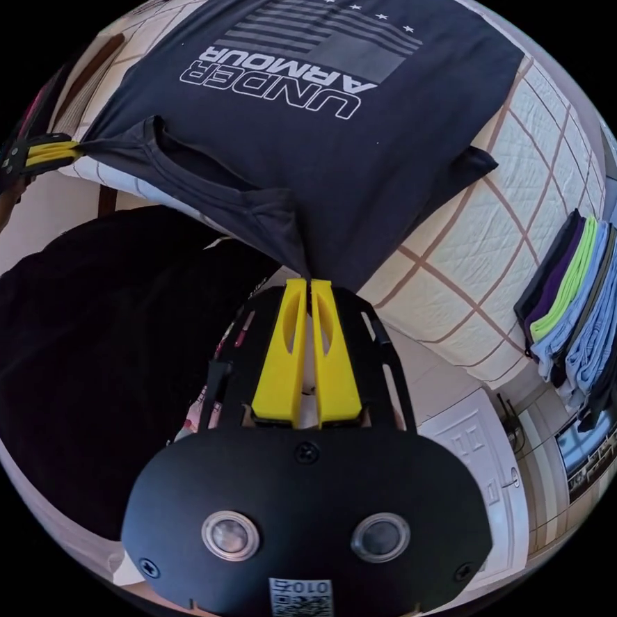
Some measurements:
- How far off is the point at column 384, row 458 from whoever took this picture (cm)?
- About 4.2 cm from the camera.
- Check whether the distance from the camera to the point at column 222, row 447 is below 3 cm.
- nope
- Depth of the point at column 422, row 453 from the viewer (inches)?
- 1.6 in from the camera.
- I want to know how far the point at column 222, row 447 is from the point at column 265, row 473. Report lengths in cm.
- About 1.5 cm, straight-line.
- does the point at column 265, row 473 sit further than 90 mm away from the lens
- nope
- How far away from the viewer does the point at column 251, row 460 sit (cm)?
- Its depth is about 4.3 cm.
